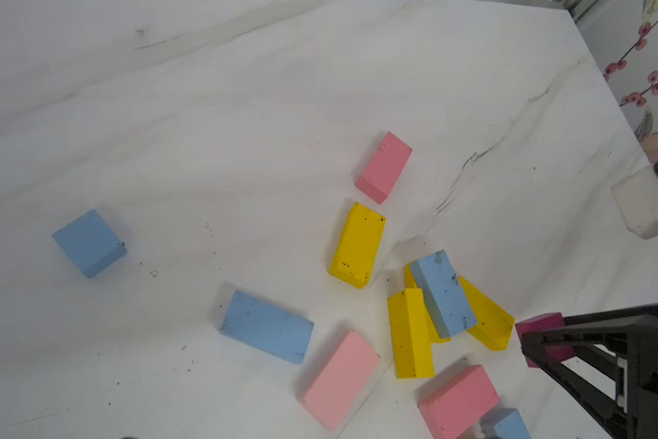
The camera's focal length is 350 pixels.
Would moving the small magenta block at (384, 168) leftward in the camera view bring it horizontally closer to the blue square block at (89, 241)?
yes

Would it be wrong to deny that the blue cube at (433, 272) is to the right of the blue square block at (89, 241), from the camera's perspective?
yes

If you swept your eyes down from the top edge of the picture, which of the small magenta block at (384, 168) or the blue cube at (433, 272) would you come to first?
the small magenta block

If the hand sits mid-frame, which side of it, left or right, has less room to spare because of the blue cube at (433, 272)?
right

